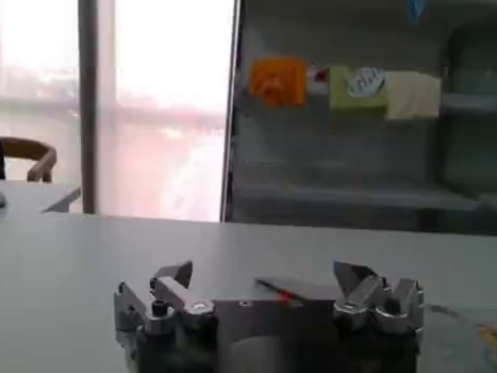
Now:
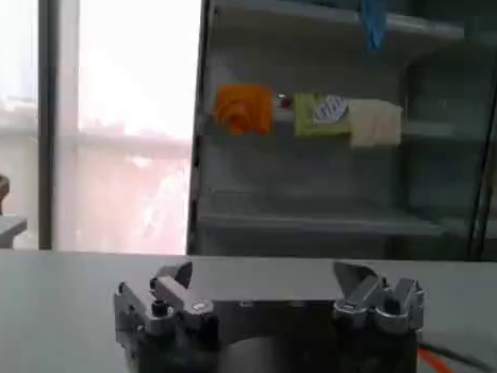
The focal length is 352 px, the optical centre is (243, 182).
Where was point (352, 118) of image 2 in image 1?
[389, 91]
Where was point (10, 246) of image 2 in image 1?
[67, 210]
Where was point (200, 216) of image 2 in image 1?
[235, 188]
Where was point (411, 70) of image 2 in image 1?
[454, 39]
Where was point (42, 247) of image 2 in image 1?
[86, 211]
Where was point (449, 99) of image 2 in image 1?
[494, 70]
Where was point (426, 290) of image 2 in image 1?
[456, 262]
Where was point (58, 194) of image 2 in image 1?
[99, 164]
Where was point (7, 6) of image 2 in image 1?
out of view
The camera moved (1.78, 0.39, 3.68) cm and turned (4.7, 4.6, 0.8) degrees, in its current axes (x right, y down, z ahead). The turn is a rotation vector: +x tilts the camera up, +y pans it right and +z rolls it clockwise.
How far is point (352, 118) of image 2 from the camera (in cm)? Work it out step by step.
Match in image 1: (389, 91)
Lens distortion: small
Corrected for the turn = (389, 91) rotated by (-4.7, -4.6, -0.8) degrees = (354, 122)
Shift in y = 122 - 118 = 4 px, too small to triangulate
Depth ~ 117.3 cm
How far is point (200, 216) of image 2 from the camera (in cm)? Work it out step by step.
Match in image 1: (235, 188)
Lens distortion: small
Corrected for the turn = (235, 188) rotated by (-4.7, -4.6, -0.8) degrees = (207, 217)
Shift in x = 207 - 200 = 7 px, too small to triangulate
Depth ~ 116.9 cm
